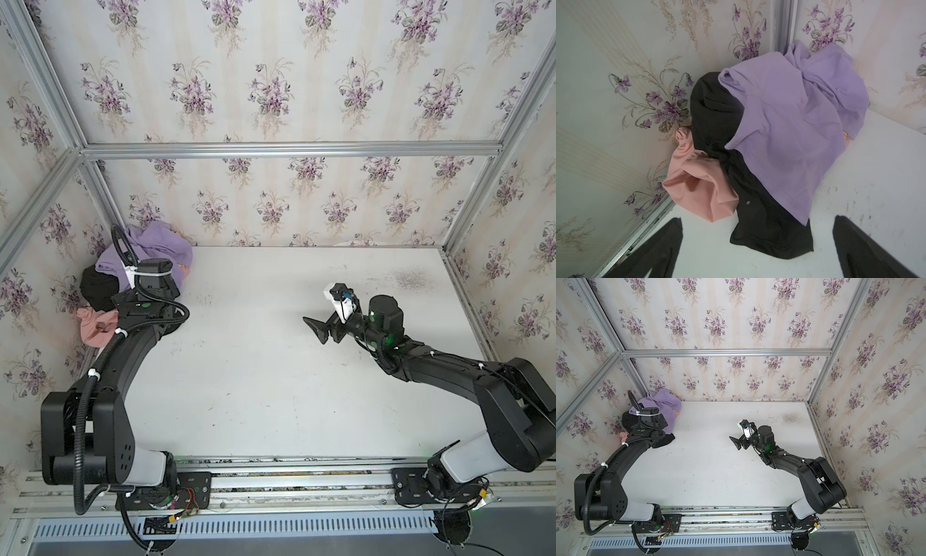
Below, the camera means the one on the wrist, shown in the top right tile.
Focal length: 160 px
Determine the left-right offset of the salmon-pink cloth near [695, 187] from the fingertips. Measure in centimeters. Left 10.9 cm.
Looking at this frame, how far are the fingertips from the lilac cloth near [780, 120] in centimeters? About 19.4 cm.
Tell me how much farther the gripper must advance to line up with the salmon-pink cloth near [695, 187]. Measure in centimeters. About 14.9 cm.
Would you say the black cloth near [756, 216] is less than 20 cm from the gripper's fingertips? (yes/no) Yes.
